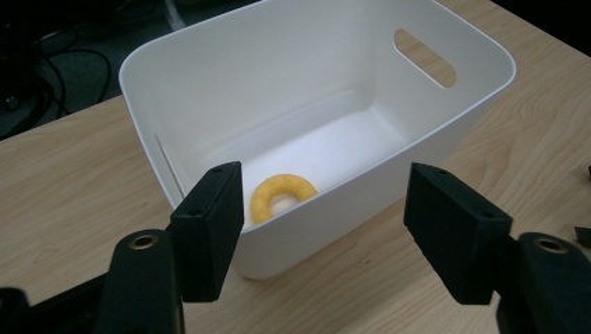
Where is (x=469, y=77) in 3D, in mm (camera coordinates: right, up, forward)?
(149, 78, 259)

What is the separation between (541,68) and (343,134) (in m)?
0.316

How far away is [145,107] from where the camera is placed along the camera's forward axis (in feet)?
0.804

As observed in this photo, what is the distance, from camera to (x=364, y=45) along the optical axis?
0.346 m

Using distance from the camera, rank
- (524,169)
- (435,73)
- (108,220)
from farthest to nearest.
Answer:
(435,73), (524,169), (108,220)

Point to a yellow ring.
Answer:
[282, 194]

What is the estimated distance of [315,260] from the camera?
291 mm

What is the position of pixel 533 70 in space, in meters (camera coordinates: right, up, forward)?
(0.338, 0.138, 0.427)

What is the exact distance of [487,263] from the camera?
7.0 cm

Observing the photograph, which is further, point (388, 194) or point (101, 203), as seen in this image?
point (101, 203)

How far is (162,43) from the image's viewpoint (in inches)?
9.44

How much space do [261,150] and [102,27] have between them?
5.772ft

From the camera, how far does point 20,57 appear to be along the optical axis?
4.629ft

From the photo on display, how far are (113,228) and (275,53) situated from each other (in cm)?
24.4

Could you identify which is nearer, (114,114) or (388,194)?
(388,194)

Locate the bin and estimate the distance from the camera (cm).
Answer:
(209,63), 27.4 cm

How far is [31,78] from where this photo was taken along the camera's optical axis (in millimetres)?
1369

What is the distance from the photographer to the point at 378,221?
0.311m

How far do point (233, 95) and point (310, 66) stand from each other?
0.311ft
